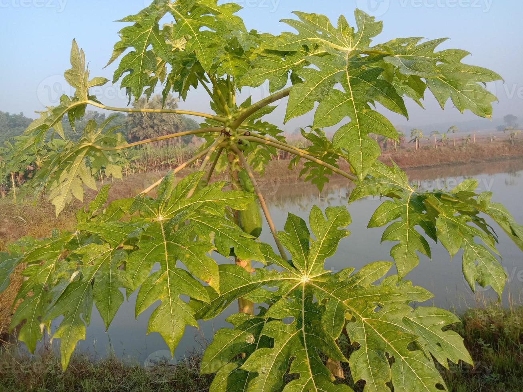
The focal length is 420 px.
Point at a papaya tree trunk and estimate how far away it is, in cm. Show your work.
Position in the image: (243, 264)
Opposite edges: (233, 154), (247, 313)
Apparent size = √((247 - 233)² + (313 - 154)²) = 160 px
True size ≈ 58.3 cm
Distance from the camera = focal length · true size / apparent size = 420 · 58.3 / 160 = 153.0 cm
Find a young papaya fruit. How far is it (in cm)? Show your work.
Position in the image: (251, 219)
Opposite edges: (250, 203), (251, 235)
Apparent size = √((251 - 250)² + (235 - 203)²) = 32 px
True size ≈ 11.9 cm
Distance from the camera = focal length · true size / apparent size = 420 · 11.9 / 32 = 156.2 cm
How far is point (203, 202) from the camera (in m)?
1.053
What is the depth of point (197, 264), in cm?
89.6
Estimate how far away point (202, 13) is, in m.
1.276
